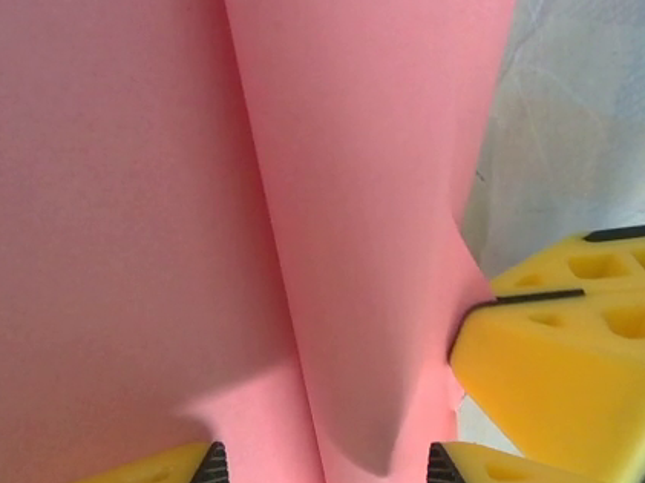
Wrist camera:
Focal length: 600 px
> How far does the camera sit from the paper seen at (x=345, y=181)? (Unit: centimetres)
~7.8 cm
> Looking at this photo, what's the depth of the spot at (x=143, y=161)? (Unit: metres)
~0.068 m
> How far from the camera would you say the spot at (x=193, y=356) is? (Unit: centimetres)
~8.3 cm
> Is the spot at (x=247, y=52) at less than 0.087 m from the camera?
yes
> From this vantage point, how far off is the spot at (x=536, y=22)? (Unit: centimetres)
~12.1 cm
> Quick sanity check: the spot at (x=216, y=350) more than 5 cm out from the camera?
yes
